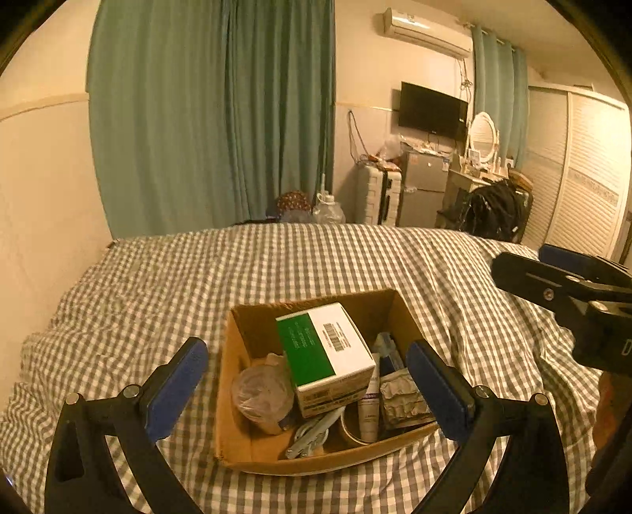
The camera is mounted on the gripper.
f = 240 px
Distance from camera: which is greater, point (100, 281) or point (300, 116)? Point (300, 116).
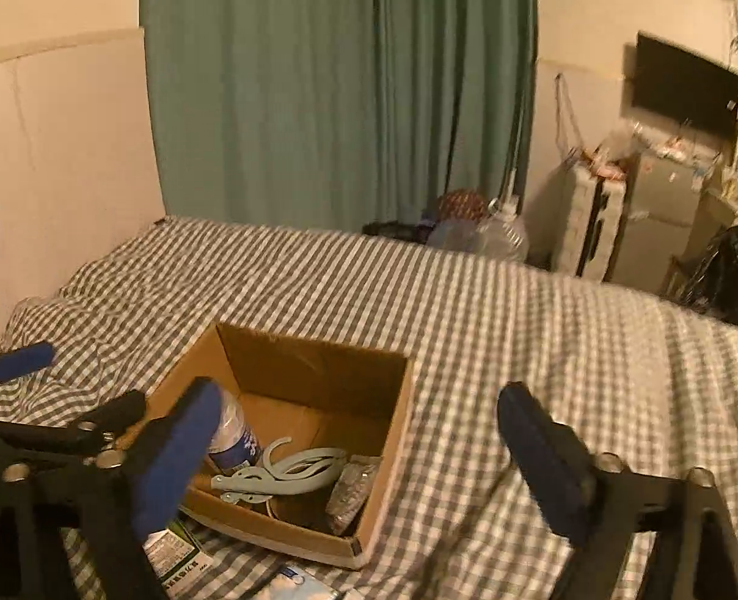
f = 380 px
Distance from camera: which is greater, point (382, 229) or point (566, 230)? Point (382, 229).
